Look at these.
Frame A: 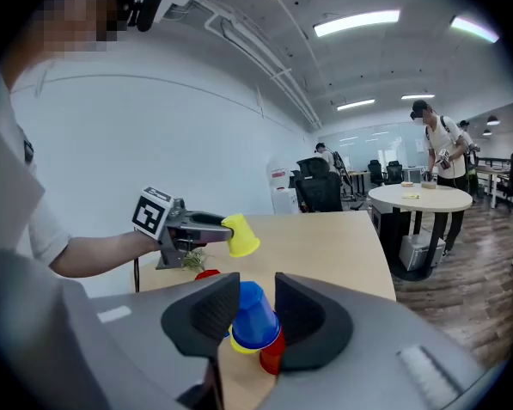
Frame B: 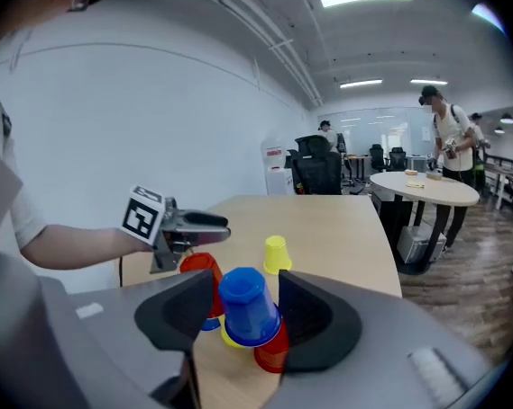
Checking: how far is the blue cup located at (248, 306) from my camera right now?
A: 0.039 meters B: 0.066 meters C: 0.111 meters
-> C
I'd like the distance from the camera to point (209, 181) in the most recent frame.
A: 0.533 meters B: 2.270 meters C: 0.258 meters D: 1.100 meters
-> D
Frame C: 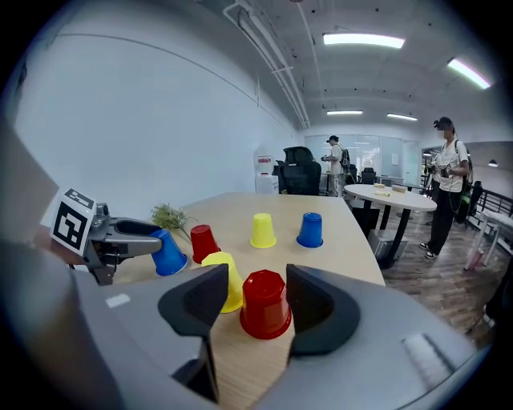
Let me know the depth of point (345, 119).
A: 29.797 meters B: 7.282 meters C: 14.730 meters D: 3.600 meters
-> D
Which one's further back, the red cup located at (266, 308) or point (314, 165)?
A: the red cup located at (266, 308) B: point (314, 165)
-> B
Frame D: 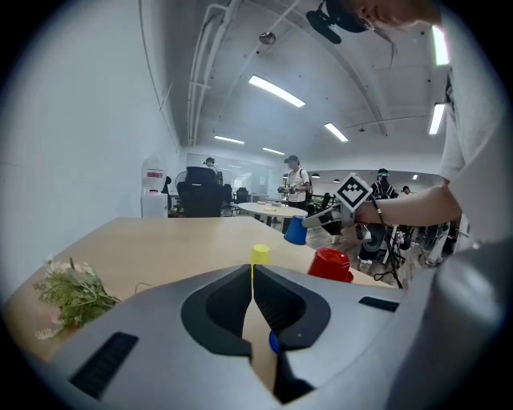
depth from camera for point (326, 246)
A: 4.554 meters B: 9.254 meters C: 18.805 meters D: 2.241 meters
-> D
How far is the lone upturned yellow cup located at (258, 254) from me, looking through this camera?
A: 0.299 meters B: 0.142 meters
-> A
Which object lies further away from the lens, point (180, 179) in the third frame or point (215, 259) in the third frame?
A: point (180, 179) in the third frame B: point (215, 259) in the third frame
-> A
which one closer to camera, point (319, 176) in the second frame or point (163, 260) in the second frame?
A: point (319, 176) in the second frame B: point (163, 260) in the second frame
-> B
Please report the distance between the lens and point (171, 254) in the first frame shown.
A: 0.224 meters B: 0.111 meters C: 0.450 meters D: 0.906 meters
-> A
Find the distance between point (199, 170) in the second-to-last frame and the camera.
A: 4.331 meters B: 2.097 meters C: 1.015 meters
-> C
